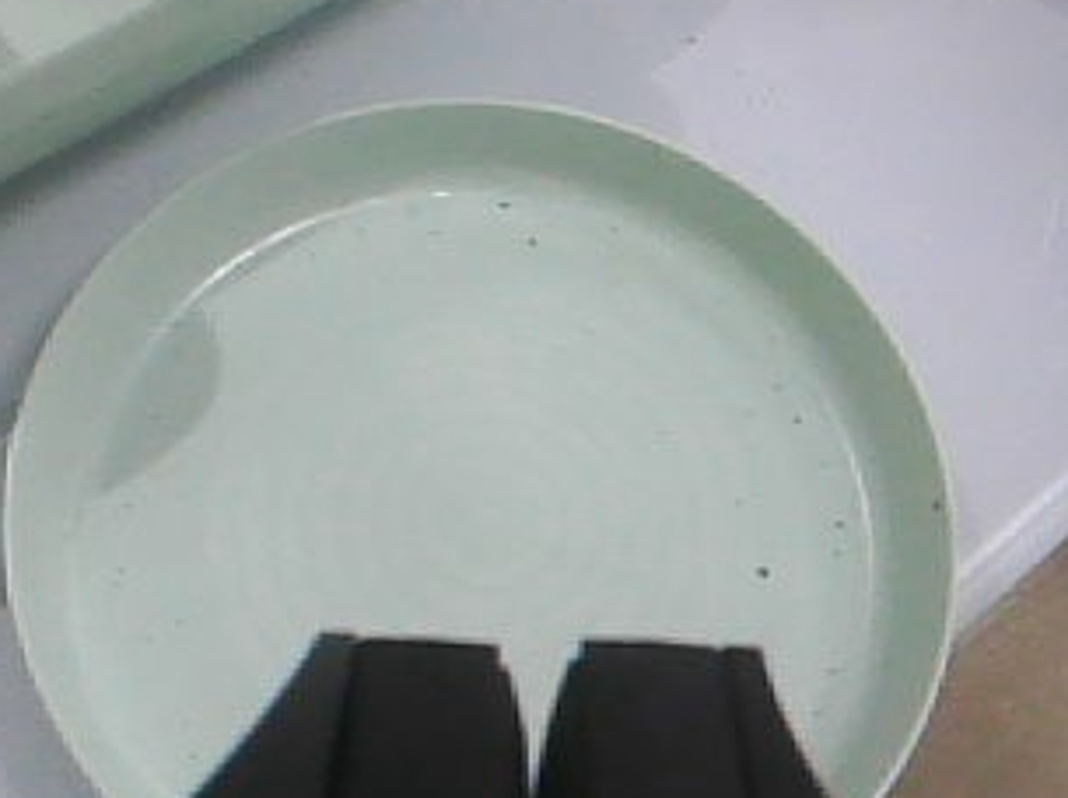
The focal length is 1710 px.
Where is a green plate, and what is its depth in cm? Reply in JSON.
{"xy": [463, 365], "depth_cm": 36.7}
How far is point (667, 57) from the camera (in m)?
0.421
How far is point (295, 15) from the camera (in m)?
0.376
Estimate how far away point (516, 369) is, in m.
0.369
